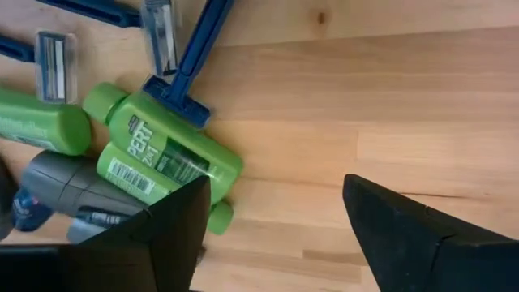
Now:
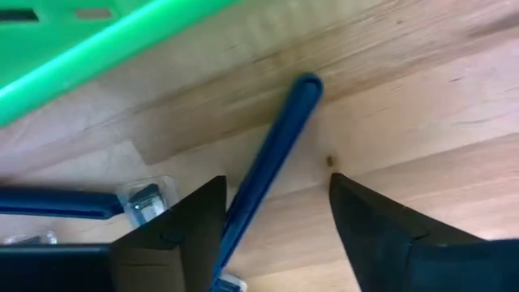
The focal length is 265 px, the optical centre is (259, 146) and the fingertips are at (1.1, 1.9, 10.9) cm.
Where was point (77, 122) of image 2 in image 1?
out of view
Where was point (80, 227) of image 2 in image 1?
[99, 36]
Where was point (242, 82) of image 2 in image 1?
out of view
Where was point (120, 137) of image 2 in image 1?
out of view
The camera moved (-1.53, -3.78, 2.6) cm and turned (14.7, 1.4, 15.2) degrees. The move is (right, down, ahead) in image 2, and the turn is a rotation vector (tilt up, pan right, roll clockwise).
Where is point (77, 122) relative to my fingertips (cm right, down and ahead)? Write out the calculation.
Same point in image 1: out of view, so can't triangulate
Depth by eye ≈ 10.8 cm
Right of the camera = (x - centre x) * depth / focal length = (77 - 259) * 10.8 / 265 = -7.4 cm
Down from the camera = (y - centre y) * depth / focal length = (122 - 146) * 10.8 / 265 = -1.0 cm
From the fingertips = (right, down, depth) - fingertips = (-7.4, -1.0, 10.8) - (1.1, 1.9, 10.9) = (-8.5, -2.9, -0.1) cm
If I closed now, would that point be between the fingertips? no
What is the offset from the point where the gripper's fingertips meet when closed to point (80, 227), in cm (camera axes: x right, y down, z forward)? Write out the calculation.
Same point in image 1: (99, 36)
Lens distortion: small
Without the rotation = (99, 36) rotated by (-14.7, -1.4, -15.2) degrees = (84, 152)
Disparity in y = 152 - 227 = -75 px
Pixels from centre = 152 - 146 = 6 px
Depth = (focal length * move down - pixels from centre * move ahead) / disparity = (265 * (-3.78) - 6 * 2.6) / (-75) = (-1001.7 - 15.6) / (-75) = -1017.3 / (-75) = 13.6 cm
Right of the camera = (x - centre x) * depth / focal length = (80 - 259) * 13.6 / 265 = -9.2 cm
Down from the camera = (y - centre y) * depth / focal length = (227 - 146) * 13.6 / 265 = 4.2 cm
From the fingertips = (right, down, depth) - fingertips = (-9.2, 4.2, 13.6) - (1.1, 1.9, 10.9) = (-10.3, 2.3, 2.7) cm
If I closed now, would that point be between the fingertips? no
